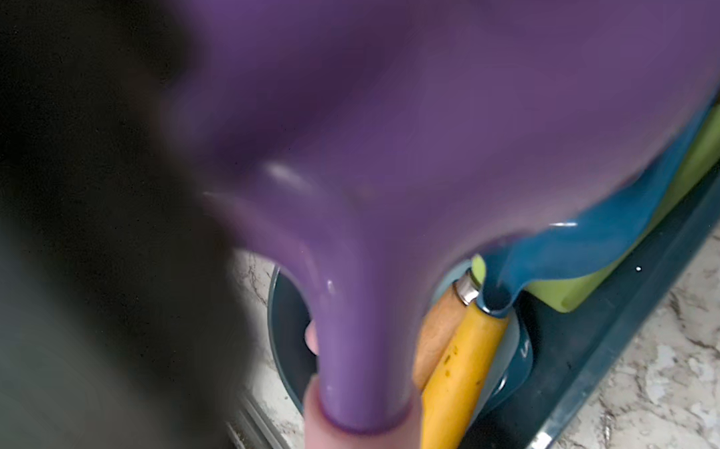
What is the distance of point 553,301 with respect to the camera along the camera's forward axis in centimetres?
17.6

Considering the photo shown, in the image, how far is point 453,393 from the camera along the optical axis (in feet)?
0.60

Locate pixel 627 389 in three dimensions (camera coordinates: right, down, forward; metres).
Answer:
(0.113, 0.066, 0.188)

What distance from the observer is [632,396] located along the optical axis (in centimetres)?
18.6

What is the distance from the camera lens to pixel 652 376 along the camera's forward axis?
182 mm

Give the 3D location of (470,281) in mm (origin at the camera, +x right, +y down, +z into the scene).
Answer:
(47, 24, 193)

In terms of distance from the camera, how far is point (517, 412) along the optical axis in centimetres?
21.8

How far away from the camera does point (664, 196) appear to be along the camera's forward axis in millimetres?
151

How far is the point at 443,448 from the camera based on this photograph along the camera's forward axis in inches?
7.54

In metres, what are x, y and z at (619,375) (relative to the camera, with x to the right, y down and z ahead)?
(0.111, 0.061, 0.190)

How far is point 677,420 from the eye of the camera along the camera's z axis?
175mm

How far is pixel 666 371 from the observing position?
7.05 inches
